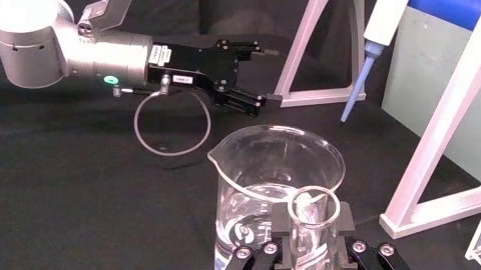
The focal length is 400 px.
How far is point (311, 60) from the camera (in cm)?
81.6
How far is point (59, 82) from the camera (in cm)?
60.0
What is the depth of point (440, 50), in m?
0.884
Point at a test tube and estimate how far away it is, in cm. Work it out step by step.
Pixel: (307, 253)
Edge pixels: (291, 240), (336, 240)
Size in pixels = 336 - 291 = 45 px
Actual size ~ 1.6 cm
Distance from the camera = focal length * actual size / size in pixels = 400 * 1.6 / 45 = 14.2 cm
